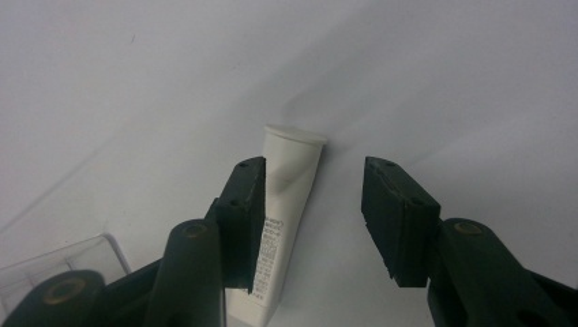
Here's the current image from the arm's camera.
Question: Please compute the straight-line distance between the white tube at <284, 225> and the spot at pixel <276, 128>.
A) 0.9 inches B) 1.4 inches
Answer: B

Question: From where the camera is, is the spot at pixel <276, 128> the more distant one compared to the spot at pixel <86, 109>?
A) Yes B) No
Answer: B

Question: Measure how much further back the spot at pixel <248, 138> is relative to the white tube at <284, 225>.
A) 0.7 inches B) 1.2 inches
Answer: B

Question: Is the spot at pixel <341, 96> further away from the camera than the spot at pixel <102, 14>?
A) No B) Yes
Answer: A

